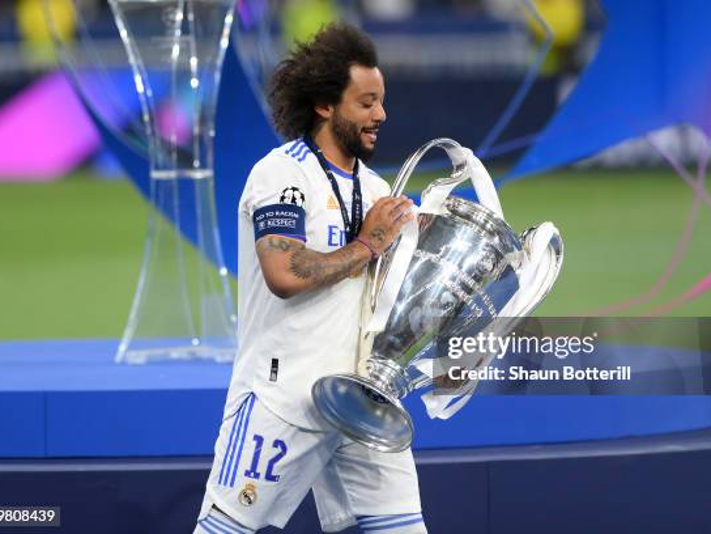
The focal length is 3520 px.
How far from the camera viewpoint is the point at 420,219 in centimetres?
932

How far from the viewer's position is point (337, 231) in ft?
30.3

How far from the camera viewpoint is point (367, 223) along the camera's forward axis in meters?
9.09

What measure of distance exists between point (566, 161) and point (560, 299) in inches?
267

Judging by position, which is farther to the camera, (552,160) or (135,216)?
(135,216)

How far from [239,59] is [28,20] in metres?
32.8

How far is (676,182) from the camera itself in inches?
1596

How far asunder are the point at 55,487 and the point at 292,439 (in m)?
3.14

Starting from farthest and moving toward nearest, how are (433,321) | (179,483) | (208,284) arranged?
(208,284) → (179,483) → (433,321)

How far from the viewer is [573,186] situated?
42059 millimetres

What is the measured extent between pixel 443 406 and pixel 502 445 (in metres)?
3.53

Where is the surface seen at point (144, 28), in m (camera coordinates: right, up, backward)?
(-0.90, 1.02, -15.06)

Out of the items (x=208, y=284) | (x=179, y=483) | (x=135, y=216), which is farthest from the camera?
(x=135, y=216)

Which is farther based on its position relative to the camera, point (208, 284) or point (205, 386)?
point (208, 284)

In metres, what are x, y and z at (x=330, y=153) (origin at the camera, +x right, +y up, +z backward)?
(-0.07, 0.30, -9.40)

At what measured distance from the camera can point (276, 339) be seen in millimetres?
9258

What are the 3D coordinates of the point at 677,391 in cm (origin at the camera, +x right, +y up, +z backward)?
(115, -44, -1255)

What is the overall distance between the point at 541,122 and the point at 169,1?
25195 mm

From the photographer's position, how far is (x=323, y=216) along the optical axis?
9.20 m

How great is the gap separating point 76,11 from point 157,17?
1.29 m

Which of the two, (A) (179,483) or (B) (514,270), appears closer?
(B) (514,270)

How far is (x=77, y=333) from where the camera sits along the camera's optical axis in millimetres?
22706

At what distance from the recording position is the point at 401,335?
902 centimetres
